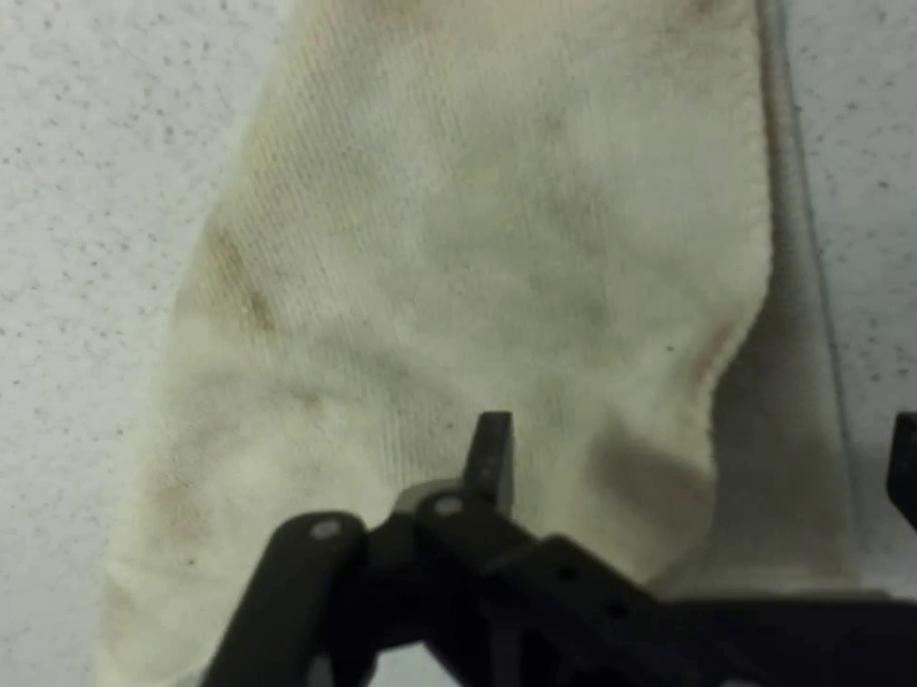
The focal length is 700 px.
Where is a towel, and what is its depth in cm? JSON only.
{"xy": [485, 246], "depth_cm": 18.3}
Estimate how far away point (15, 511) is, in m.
0.250
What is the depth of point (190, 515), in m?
0.228
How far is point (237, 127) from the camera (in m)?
0.181
